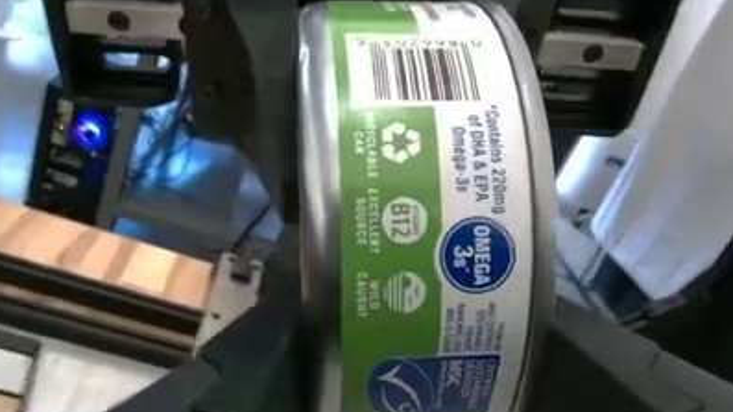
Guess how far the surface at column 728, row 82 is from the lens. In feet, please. 8.6 feet
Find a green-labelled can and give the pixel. column 427, row 215
